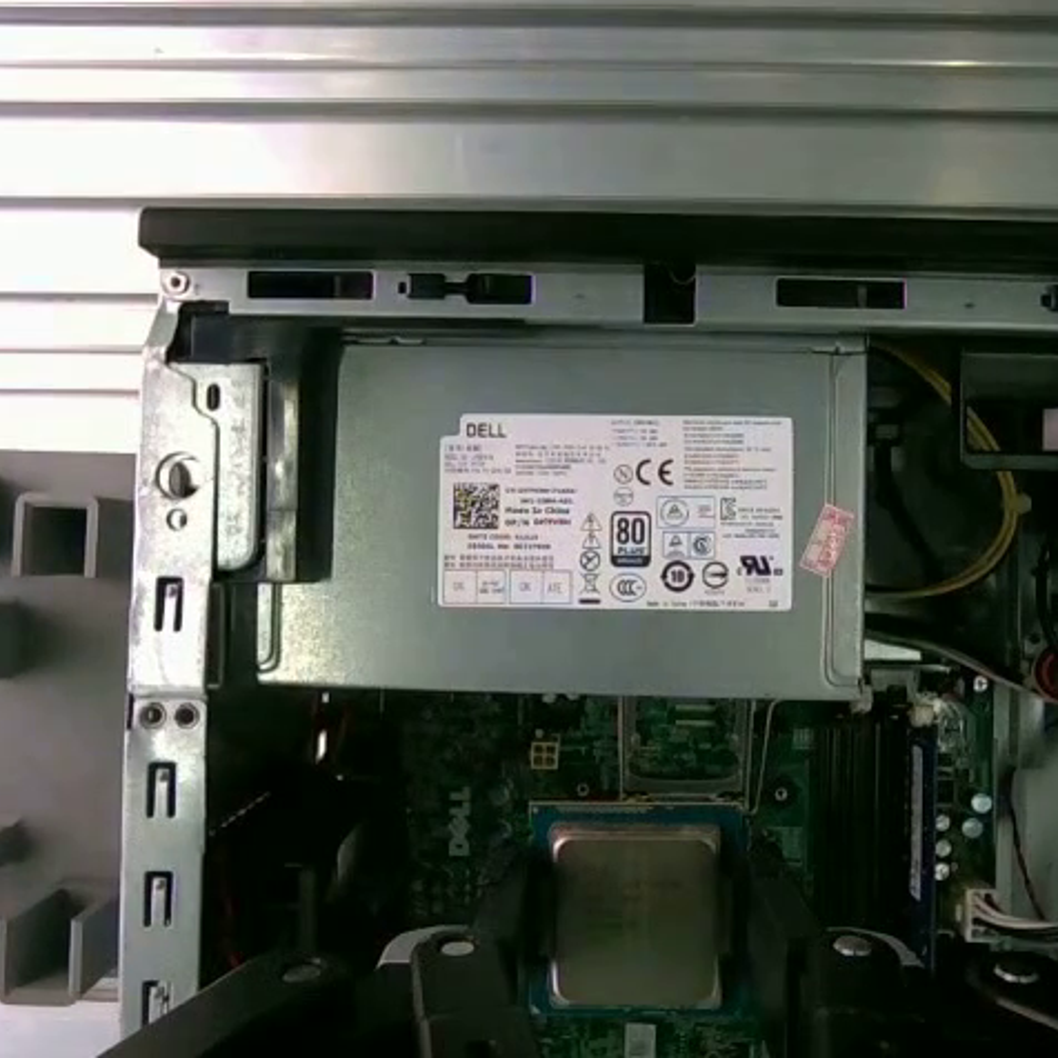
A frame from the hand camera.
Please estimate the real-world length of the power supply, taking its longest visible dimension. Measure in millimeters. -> 115mm
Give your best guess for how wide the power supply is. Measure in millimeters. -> 76mm
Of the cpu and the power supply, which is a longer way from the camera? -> the power supply
